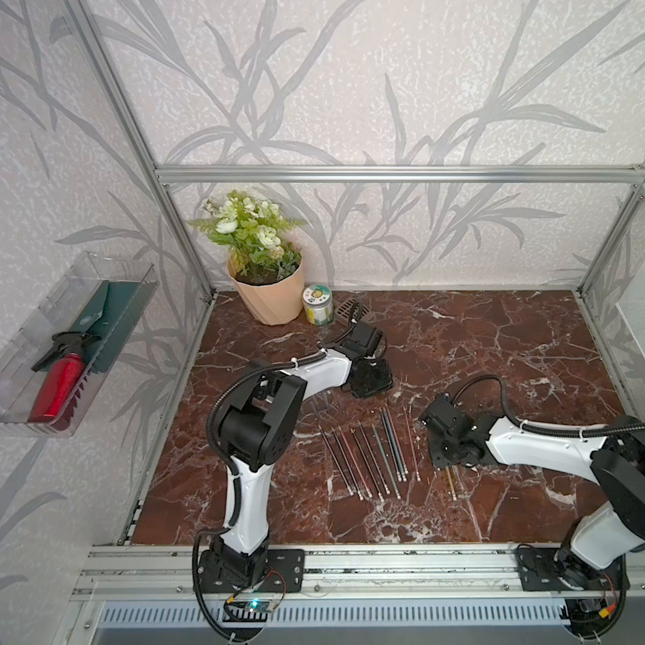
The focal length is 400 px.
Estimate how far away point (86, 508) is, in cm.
76.6
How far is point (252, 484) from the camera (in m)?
0.57
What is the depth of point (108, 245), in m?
0.83
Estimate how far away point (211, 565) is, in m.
0.75
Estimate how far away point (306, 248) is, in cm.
115.3
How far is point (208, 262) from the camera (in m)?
1.19
